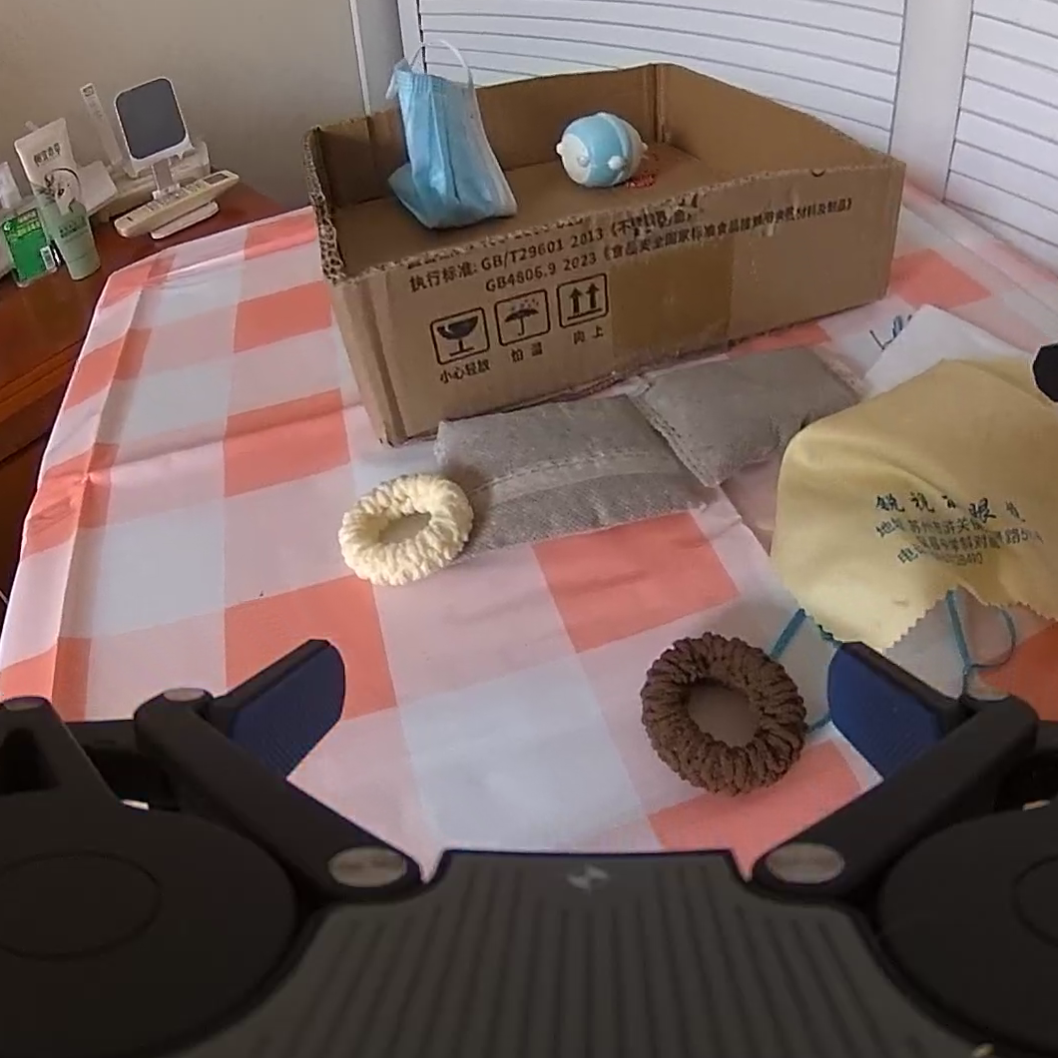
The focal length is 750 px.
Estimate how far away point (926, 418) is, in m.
0.23
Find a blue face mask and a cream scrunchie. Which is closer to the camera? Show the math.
Blue face mask: at (453, 182), depth ≈ 37.7 cm
Cream scrunchie: at (420, 556), depth ≈ 23.1 cm
Compare the depths: 23.1 < 37.7
Answer: cream scrunchie
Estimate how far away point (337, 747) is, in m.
0.20
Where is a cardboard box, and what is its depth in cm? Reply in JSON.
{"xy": [764, 223], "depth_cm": 28.5}
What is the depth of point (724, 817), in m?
0.17
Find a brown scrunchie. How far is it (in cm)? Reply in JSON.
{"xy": [720, 768], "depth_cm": 17.7}
